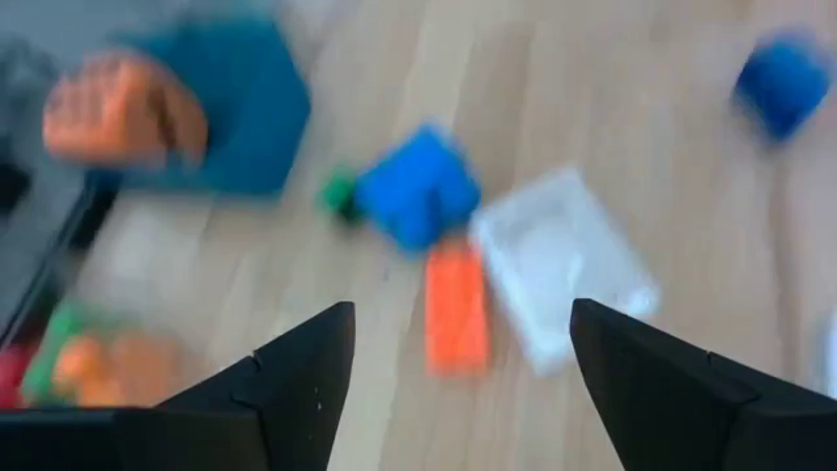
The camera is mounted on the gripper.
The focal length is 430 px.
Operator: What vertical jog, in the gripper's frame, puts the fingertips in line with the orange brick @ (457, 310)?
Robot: down by 2.3 inches
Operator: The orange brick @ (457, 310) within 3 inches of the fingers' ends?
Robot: no
